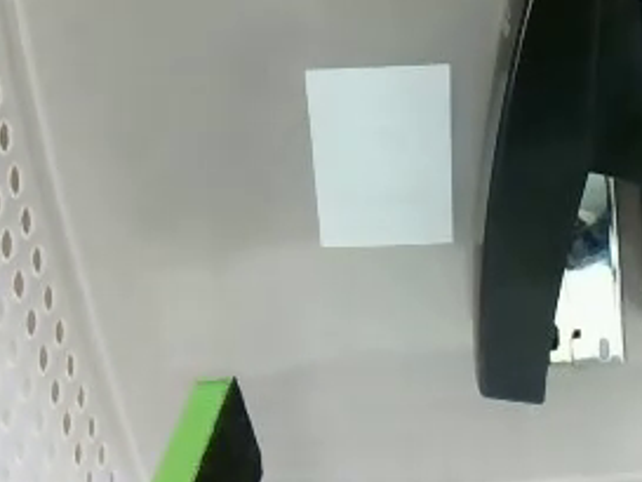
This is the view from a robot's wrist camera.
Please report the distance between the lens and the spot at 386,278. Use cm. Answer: 23.1
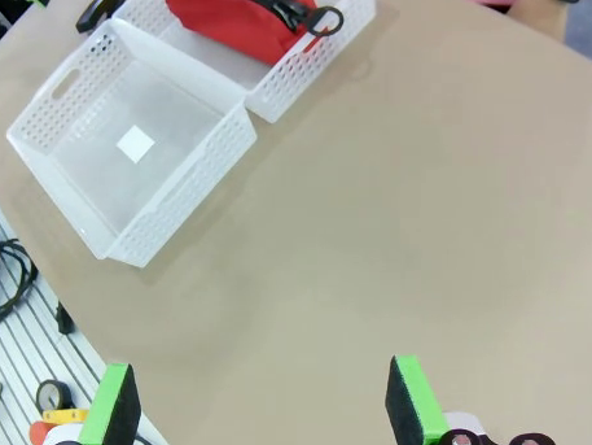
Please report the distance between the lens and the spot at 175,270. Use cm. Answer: 47.8
